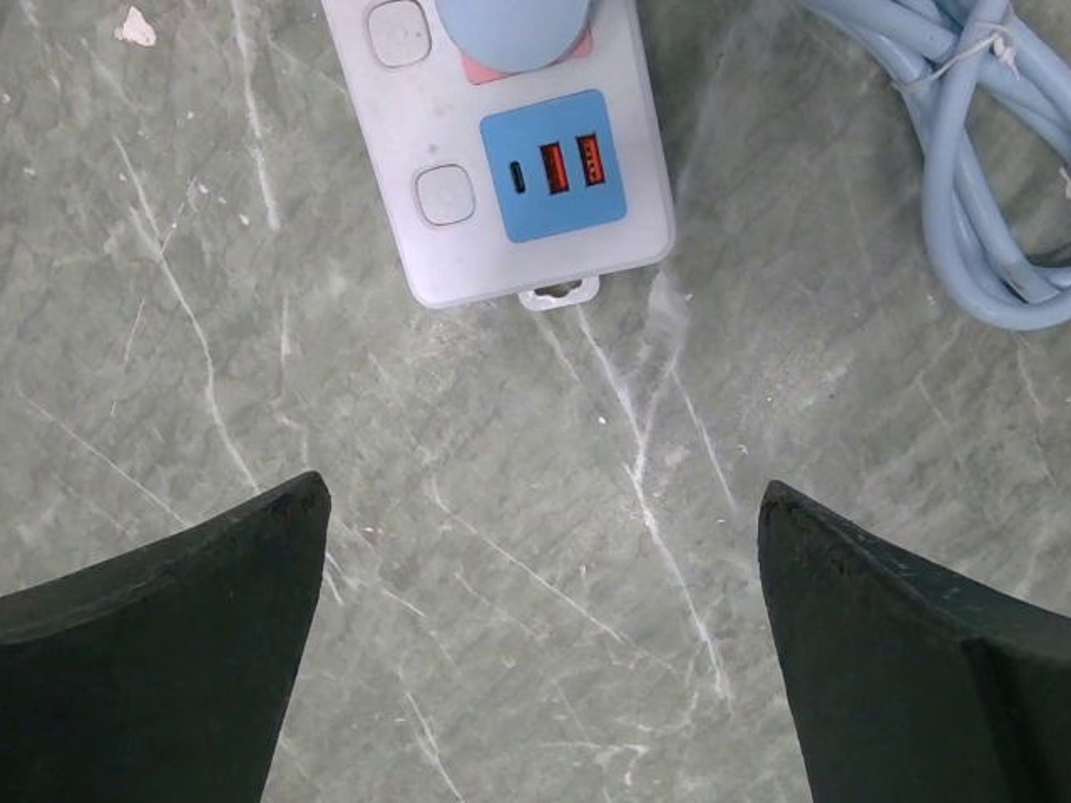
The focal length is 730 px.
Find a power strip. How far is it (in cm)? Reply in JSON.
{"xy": [497, 84], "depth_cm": 18.7}
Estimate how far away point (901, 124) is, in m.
0.209
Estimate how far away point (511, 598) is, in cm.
28.5
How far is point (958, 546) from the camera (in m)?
0.258
